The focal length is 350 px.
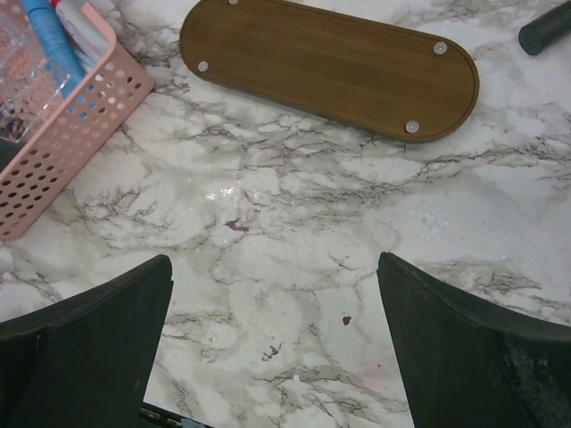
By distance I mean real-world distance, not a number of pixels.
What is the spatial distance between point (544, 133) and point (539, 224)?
83 millimetres

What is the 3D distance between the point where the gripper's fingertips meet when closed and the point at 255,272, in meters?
0.218

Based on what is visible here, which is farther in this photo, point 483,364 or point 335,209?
point 335,209

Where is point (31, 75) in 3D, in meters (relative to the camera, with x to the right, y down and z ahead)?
(-0.283, -0.156, 0.381)

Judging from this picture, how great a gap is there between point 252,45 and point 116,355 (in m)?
0.337

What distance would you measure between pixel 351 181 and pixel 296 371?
0.641 feet

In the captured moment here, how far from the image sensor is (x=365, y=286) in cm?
33.5

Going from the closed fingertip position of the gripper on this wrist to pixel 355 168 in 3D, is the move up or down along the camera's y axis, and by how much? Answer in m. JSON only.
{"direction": "up", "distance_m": 0.067}

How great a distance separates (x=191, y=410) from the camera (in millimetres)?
364

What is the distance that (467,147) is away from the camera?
325 mm

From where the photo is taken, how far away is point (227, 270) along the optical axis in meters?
0.369

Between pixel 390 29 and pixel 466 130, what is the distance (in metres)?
0.119

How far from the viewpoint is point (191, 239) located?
38.3 cm

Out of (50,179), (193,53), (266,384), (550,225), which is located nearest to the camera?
(550,225)

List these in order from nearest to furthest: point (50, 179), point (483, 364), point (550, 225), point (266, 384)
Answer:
1. point (483, 364)
2. point (550, 225)
3. point (266, 384)
4. point (50, 179)

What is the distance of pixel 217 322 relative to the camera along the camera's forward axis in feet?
1.203

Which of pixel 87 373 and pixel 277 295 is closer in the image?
pixel 87 373

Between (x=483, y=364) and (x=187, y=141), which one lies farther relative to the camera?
(x=187, y=141)

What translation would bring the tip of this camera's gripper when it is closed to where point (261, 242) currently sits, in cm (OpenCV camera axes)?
(-2.2, 0.7, 21.4)

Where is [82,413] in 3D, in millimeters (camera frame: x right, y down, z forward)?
(-50, 48, 85)

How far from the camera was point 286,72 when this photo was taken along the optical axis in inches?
13.64

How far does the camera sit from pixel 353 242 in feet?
1.121

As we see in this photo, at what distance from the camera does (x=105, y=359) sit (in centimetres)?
9.5

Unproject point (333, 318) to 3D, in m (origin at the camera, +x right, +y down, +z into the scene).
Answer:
(0.044, 0.099, 0.339)

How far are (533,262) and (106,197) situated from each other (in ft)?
1.475

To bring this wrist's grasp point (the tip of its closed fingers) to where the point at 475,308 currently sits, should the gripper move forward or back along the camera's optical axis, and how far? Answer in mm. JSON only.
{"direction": "back", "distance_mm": 63}

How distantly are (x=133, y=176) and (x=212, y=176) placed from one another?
0.101 meters
